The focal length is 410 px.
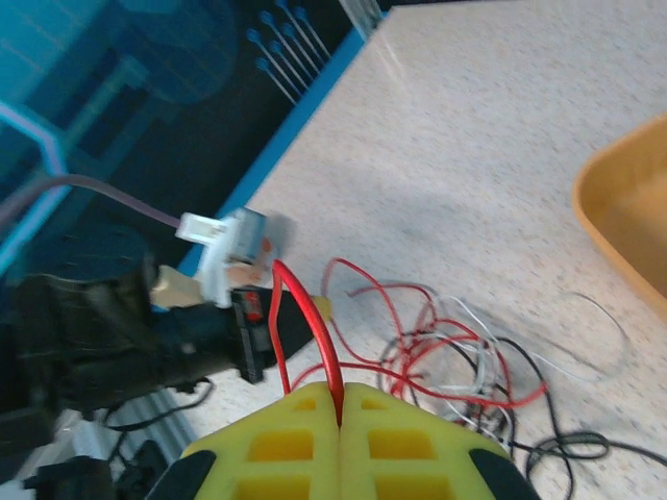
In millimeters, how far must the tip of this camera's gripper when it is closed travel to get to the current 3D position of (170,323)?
223

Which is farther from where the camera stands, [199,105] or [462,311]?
[199,105]

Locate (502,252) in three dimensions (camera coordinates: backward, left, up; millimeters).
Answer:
(-389, -160, 2)

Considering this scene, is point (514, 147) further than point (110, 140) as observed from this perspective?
No

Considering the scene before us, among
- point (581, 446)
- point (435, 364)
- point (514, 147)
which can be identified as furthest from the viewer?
point (514, 147)

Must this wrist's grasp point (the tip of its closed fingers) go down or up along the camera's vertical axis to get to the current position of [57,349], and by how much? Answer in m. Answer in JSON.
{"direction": "down", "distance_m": 0.020}

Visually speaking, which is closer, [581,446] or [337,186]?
[581,446]

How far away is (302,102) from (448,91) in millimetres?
288

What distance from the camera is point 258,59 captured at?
25.86 inches

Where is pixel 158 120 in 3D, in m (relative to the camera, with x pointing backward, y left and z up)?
(-0.590, 0.256, 0.195)

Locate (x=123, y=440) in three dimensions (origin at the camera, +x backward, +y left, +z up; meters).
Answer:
(-0.538, 0.282, -0.248)

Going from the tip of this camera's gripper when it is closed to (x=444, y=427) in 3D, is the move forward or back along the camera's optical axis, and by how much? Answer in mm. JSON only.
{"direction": "back", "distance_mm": 23}

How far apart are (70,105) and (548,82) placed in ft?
1.903

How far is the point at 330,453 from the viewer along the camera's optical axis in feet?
0.205

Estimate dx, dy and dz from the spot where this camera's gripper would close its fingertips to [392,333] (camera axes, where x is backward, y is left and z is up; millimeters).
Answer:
(-319, -56, -46)

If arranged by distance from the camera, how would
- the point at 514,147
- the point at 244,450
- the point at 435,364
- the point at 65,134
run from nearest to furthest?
1. the point at 244,450
2. the point at 435,364
3. the point at 514,147
4. the point at 65,134

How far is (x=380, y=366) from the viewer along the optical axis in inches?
15.83

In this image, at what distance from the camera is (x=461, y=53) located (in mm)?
550

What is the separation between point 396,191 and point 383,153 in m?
0.072

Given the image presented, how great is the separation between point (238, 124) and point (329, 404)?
0.662 m

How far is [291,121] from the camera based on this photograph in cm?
71.6

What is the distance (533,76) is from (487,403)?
370mm

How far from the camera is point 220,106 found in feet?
2.109

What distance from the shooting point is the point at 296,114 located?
0.717 meters

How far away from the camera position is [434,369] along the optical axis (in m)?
0.372

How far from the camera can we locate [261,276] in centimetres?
53.2

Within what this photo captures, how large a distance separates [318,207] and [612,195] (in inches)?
13.31
